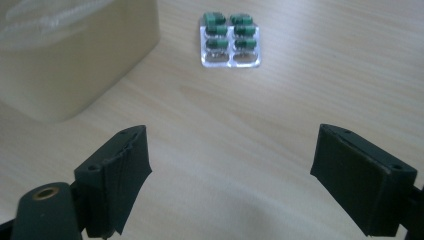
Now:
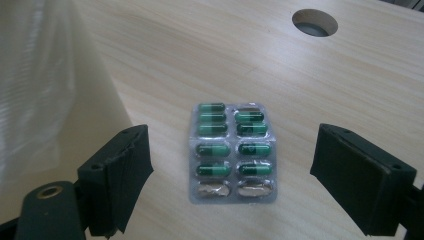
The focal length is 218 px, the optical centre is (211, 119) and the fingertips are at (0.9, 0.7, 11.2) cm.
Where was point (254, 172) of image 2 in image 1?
[244, 44]
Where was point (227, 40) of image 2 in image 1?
out of view
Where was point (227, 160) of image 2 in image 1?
[226, 38]
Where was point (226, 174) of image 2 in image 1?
[226, 45]
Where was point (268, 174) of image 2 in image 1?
[254, 47]
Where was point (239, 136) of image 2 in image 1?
[233, 25]
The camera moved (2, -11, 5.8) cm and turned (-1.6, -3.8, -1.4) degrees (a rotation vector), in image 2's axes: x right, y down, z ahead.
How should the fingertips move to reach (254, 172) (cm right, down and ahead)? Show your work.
In image 1: (244, 44)
Lens distortion: small
Corrected for the turn = (244, 44) rotated by (1.6, 3.8, 1.4) degrees = (261, 37)
Parallax in y = 37 - 172 = -135 px
Pixels from centre = 37 - 119 = -82 px
Depth = (focal length * move down - pixels from centre * move ahead) / parallax = (218 * (-11) - (-82) * 5.8) / (-135) = (-2398 - (-475.6)) / (-135) = -1922.4 / (-135) = 14.2 cm
Right of the camera = (x - centre x) * depth / focal length = (254 - 211) * 14.2 / 218 = 2.8 cm
Down from the camera = (y - centre y) * depth / focal length = (172 - 119) * 14.2 / 218 = 3.5 cm
From the fingertips = (right, down, depth) - fingertips = (2.8, 3.5, 14.2) - (0.9, 0.7, 11.2) = (1.9, 2.8, 3.0) cm
Between the fingers? no
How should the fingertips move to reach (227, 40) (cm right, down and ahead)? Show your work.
In image 1: out of view, so can't triangulate
Depth by eye ~ 21.9 cm
Right of the camera = (x - centre x) * depth / focal length = (227 - 211) * 21.9 / 218 = 1.6 cm
Down from the camera = (y - centre y) * depth / focal length = (40 - 119) * 21.9 / 218 = -7.9 cm
From the fingertips = (right, down, depth) - fingertips = (1.6, -7.9, 21.9) - (0.9, 0.7, 11.2) = (0.7, -8.6, 10.7) cm
Between the fingers? no
